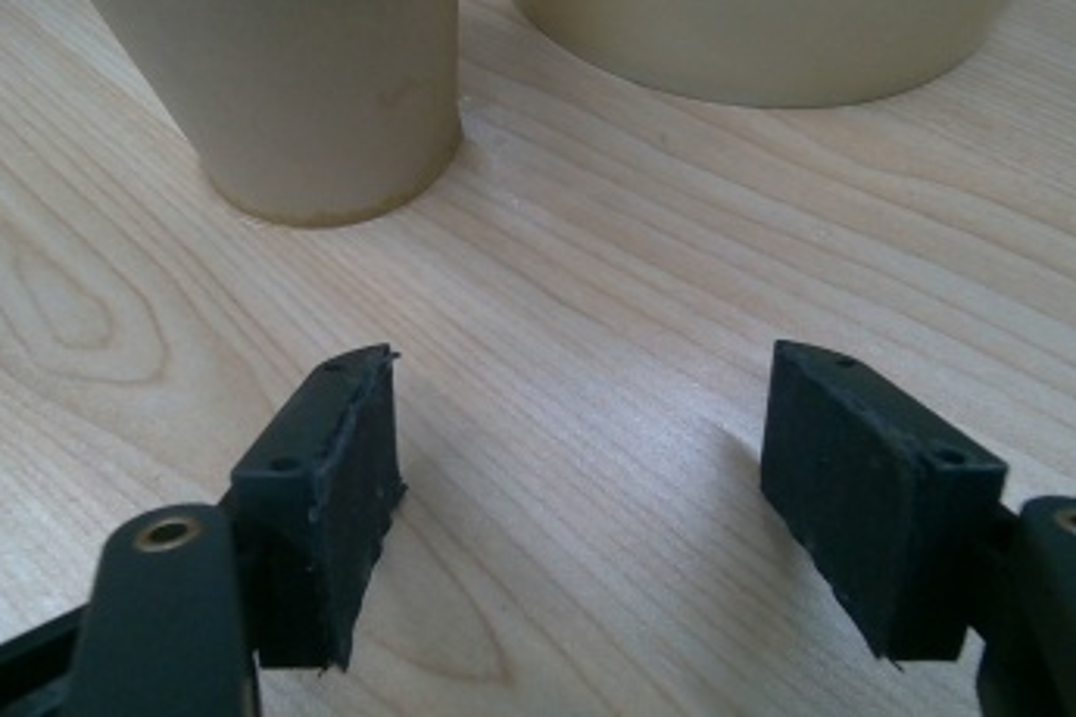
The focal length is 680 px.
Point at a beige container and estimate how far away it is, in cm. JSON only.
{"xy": [765, 38], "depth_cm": 13.8}
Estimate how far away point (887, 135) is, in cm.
14.7
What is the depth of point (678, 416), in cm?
11.3
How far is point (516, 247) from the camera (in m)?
0.132
